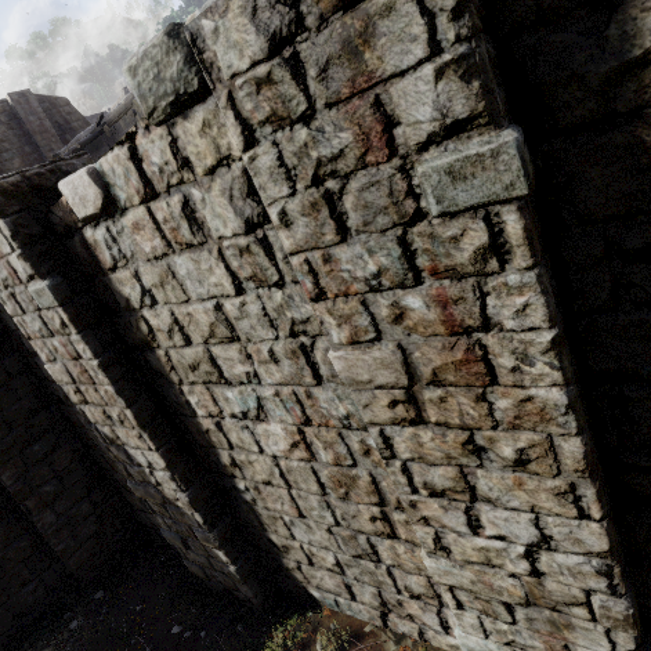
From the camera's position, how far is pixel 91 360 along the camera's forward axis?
4.60 meters

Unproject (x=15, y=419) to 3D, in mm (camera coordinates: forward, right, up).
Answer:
(6639, -4970, -1507)

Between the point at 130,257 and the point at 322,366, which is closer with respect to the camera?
the point at 322,366

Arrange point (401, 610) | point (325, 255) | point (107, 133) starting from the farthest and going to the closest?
point (107, 133), point (401, 610), point (325, 255)

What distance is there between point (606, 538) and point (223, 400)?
3262 mm

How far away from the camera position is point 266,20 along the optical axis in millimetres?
2016

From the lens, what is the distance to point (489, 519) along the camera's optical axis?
3.15 m

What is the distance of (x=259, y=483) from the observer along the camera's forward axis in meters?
5.14

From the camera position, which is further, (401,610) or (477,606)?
(401,610)

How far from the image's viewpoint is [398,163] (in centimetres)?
213

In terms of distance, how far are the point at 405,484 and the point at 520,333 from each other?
61.3 inches

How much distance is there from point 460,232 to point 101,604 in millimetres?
8516

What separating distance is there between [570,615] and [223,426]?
10.9ft

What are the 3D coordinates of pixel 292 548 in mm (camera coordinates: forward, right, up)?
(5617, -439, -2796)

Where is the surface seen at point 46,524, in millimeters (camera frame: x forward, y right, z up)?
(7045, -4698, -3343)

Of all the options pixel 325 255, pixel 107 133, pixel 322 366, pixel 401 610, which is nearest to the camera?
pixel 325 255

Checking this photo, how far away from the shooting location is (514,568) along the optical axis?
3.31m

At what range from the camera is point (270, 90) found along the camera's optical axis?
2.19 metres

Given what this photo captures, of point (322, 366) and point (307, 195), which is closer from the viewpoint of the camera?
point (307, 195)

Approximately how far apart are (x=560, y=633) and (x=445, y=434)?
6.20 feet

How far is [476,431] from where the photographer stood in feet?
9.18

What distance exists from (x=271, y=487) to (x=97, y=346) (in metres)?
2.51

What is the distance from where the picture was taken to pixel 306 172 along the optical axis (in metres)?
2.34
